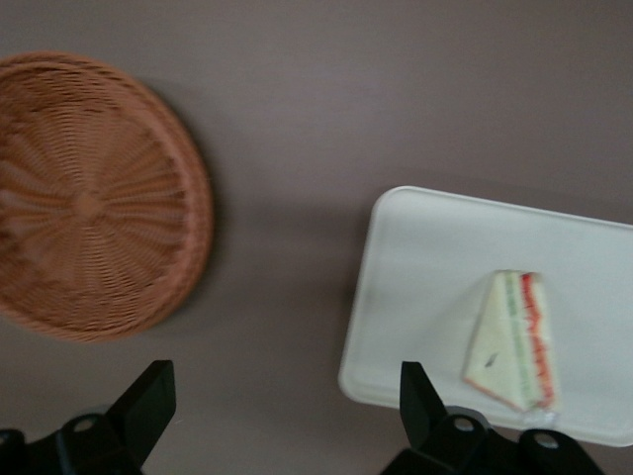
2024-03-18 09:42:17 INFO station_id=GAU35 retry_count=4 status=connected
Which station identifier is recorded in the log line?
GAU35
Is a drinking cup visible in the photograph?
No, there is no drinking cup visible.
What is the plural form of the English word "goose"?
Geese
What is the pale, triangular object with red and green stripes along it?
It is a wedge-shaped sandwich.
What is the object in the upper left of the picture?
A round woven basket
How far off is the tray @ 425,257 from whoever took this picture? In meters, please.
0.431 meters
